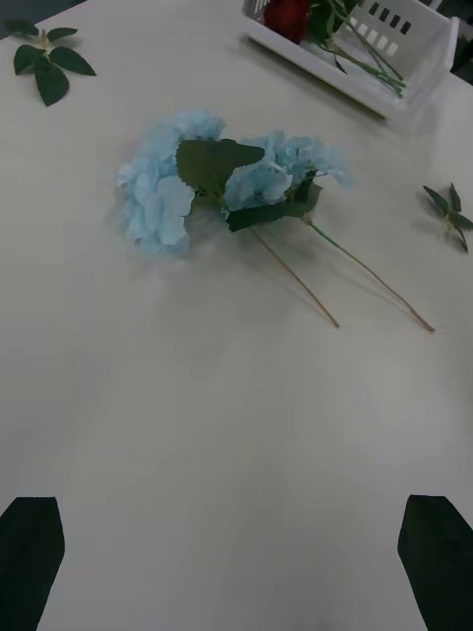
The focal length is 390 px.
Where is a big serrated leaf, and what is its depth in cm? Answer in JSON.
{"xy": [61, 55], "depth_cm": 49.6}
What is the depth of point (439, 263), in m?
0.543
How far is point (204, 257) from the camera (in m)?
0.416
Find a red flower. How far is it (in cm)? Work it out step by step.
Pixel: (291, 21)
Edge pixels: (264, 22), (306, 22)
Size in pixels = 306 - 264 = 42 px
Physical size ≈ 7.5 cm
Distance from the camera = focal length × physical size / size in pixels = 390 × 7.5 / 42 = 69.6 cm
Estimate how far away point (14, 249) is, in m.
0.353
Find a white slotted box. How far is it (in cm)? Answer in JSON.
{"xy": [424, 46], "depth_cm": 77.7}
